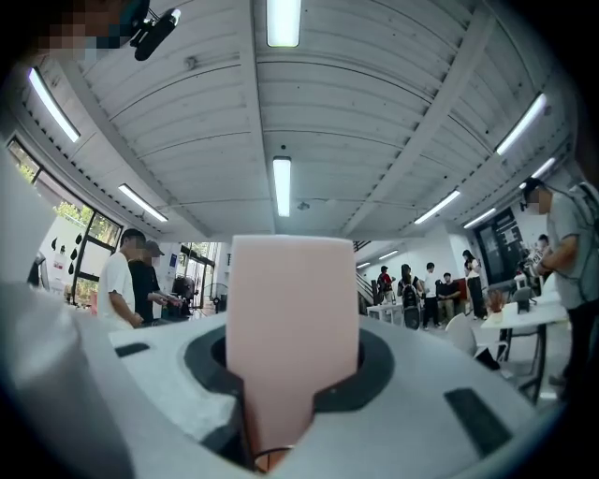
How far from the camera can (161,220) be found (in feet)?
7.28

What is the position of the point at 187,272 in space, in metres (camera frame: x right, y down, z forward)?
(-4.215, 1.366, 4.927)

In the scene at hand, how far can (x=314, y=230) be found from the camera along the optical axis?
3813 mm

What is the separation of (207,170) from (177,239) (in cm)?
301.0

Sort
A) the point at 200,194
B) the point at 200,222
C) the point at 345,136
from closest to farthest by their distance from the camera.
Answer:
the point at 345,136
the point at 200,194
the point at 200,222

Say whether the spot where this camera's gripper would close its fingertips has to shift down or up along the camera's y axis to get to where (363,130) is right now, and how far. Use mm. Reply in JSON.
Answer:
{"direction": "up", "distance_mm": 1333}

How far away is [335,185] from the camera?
223.5cm

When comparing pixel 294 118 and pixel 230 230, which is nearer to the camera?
pixel 294 118

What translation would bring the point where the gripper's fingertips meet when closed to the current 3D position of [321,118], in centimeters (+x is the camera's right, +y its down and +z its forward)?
(33.2, -135.5, 112.2)

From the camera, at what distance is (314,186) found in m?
2.26

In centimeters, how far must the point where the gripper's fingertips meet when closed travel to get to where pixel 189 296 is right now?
617.8

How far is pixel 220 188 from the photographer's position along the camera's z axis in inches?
85.69

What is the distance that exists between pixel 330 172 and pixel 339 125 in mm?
731

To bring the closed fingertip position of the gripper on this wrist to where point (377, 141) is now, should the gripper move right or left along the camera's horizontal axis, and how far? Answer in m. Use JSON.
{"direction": "right", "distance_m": 1.104}

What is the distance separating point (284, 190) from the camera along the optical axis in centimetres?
179.4

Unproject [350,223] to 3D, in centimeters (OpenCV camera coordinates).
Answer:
(145.7, -39.7, 331.3)

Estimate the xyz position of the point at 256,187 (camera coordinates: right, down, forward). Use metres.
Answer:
(-0.566, -0.852, 2.216)

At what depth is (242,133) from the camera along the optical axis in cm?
134.4

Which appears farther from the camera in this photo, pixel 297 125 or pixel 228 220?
pixel 228 220

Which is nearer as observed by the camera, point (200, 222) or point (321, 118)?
point (321, 118)

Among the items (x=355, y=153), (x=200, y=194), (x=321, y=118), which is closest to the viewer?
(x=321, y=118)

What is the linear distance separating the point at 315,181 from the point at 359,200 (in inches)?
41.72

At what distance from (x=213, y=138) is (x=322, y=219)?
2.65m

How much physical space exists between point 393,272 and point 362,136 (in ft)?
16.88

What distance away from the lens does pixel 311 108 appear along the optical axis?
44.69 inches

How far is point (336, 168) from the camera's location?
1893 millimetres

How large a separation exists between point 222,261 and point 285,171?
5536 millimetres
